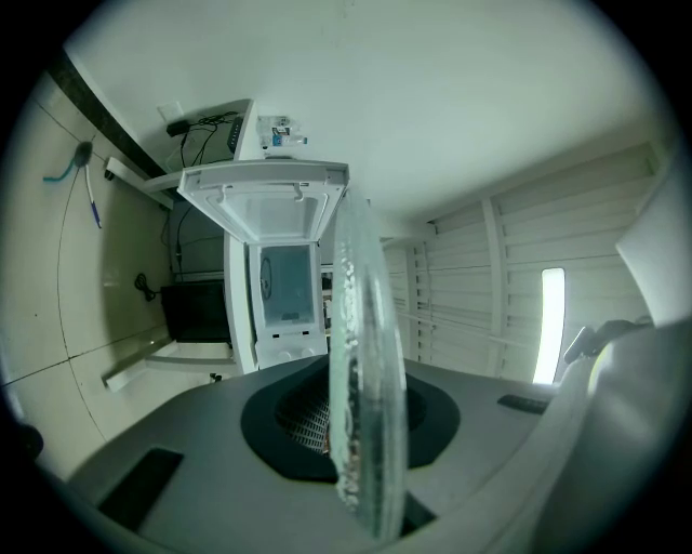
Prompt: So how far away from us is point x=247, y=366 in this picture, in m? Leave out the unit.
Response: 0.416

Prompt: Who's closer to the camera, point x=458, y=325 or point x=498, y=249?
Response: point x=498, y=249

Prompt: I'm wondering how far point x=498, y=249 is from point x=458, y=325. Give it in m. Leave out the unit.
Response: 1.182

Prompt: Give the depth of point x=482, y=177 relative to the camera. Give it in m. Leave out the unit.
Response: 1.002

